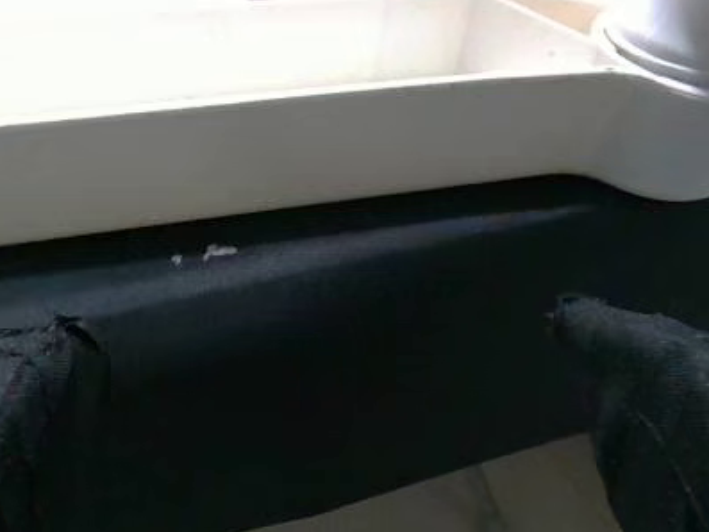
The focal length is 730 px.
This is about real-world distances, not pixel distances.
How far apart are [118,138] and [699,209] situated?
0.174m

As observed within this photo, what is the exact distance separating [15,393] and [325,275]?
4.96 inches

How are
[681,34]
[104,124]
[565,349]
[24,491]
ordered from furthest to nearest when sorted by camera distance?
[681,34], [104,124], [565,349], [24,491]

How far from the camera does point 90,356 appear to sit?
9.4cm

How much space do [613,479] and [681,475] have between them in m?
0.015

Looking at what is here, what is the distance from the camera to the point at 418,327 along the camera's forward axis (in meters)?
0.214

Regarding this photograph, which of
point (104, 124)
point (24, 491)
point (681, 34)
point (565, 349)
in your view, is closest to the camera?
point (24, 491)

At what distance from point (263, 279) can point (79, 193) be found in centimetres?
5.1

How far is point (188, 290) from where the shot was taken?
183 mm

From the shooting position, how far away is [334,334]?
0.202 m

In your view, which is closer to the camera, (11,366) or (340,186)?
(11,366)

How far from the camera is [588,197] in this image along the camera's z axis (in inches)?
8.73

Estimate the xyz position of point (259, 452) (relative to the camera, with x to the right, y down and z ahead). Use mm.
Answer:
(-28, 56, 217)

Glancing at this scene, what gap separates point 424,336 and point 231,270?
0.204 ft

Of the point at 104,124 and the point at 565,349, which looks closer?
the point at 565,349

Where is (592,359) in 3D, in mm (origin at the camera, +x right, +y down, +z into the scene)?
(31, 12, 98)

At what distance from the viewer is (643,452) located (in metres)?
0.085

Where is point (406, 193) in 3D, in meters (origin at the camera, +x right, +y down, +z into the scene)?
(0.015, -0.021, 0.215)

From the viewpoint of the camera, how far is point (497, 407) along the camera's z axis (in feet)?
0.810

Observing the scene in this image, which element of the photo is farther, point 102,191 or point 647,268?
point 647,268

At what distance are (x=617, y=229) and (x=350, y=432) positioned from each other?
101 millimetres

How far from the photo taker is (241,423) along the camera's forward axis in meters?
0.207

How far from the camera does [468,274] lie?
0.212m
